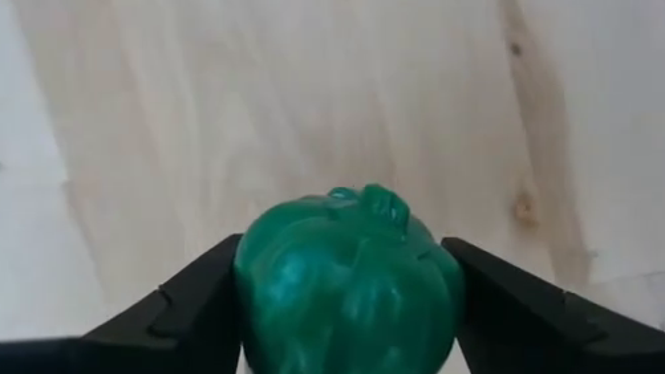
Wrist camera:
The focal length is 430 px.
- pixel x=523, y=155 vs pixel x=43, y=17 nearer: pixel x=523, y=155
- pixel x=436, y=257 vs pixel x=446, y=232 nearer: pixel x=436, y=257
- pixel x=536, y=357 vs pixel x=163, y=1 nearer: pixel x=536, y=357
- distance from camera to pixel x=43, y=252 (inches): 7.3
